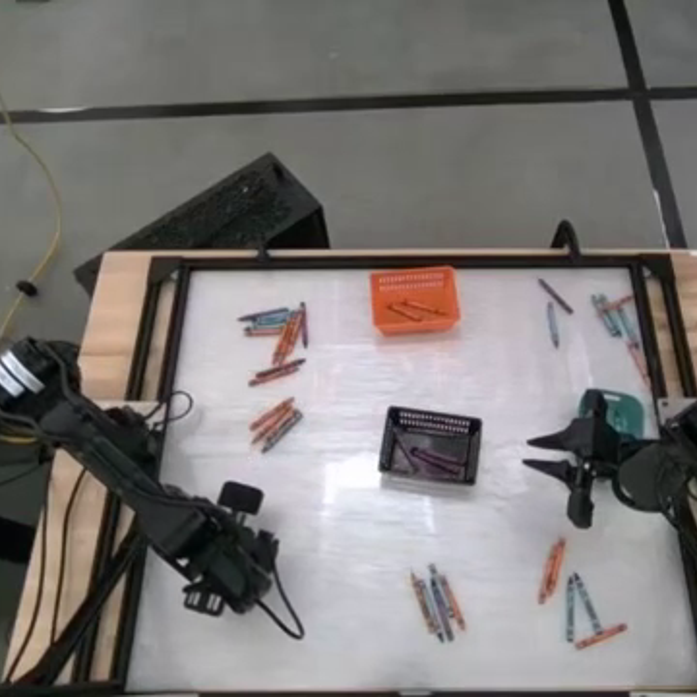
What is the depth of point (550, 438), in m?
0.84
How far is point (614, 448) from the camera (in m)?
0.77
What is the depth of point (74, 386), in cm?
67.4
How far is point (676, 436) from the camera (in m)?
0.72
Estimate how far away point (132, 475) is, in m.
0.69
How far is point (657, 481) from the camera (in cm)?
67.7
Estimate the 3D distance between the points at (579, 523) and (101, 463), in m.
0.56
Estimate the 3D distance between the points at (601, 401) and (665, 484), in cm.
17.4
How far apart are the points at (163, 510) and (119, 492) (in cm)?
5.3
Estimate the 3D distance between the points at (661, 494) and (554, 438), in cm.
18.6
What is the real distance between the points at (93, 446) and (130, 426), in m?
0.24
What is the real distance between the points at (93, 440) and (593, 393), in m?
0.61
